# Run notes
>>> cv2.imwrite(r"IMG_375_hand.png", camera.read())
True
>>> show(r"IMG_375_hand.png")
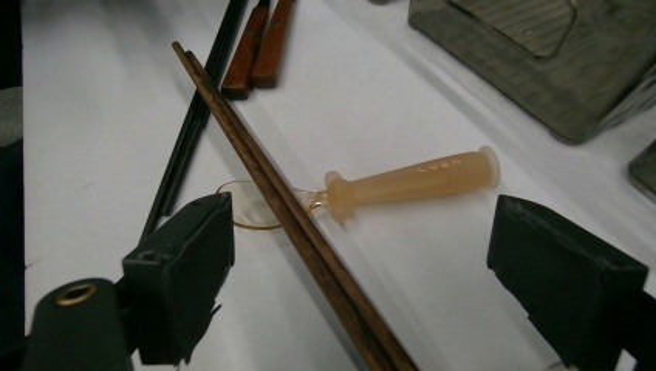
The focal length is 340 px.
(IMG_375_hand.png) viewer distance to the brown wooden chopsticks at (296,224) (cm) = 14.7
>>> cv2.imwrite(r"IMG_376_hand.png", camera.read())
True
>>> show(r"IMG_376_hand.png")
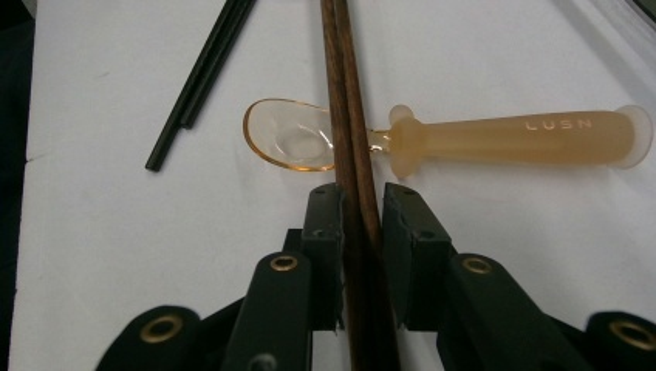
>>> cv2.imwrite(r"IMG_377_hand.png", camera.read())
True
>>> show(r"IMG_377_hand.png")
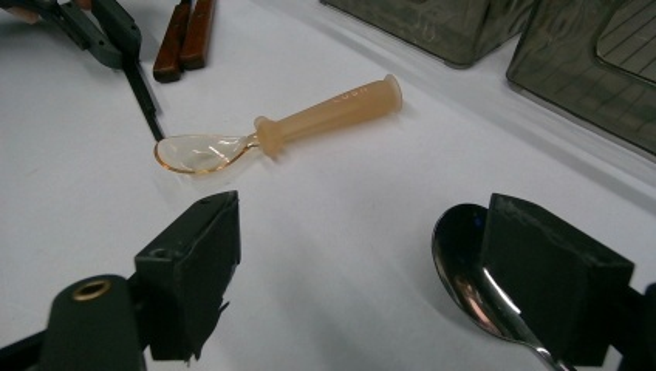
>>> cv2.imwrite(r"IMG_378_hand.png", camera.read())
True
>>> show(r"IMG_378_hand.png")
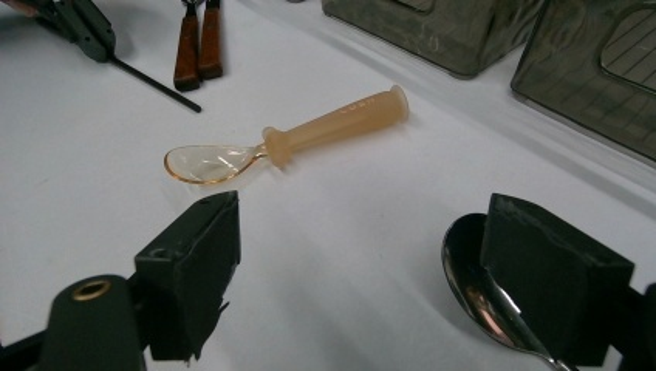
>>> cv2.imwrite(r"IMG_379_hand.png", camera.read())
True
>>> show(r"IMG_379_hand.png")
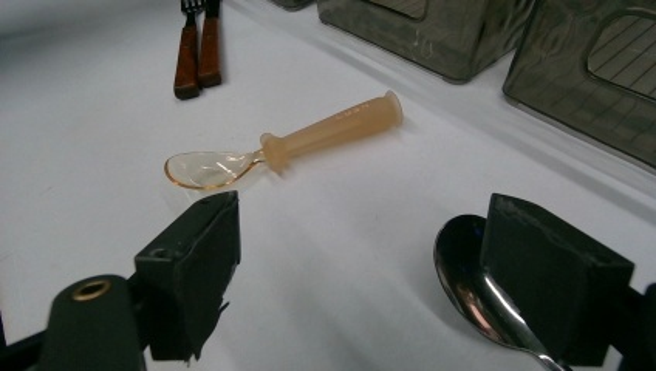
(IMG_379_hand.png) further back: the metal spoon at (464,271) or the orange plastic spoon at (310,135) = orange plastic spoon
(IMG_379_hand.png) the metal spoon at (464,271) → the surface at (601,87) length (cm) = 11.8
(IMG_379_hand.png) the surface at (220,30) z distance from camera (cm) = 30.0
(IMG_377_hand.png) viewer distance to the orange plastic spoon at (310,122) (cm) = 17.7
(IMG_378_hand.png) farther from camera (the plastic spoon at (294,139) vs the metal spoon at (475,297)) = plastic spoon
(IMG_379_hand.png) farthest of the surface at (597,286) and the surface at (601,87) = surface at (601,87)
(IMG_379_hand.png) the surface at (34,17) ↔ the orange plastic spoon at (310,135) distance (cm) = 38.3
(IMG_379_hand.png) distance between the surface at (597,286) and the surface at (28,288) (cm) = 20.8
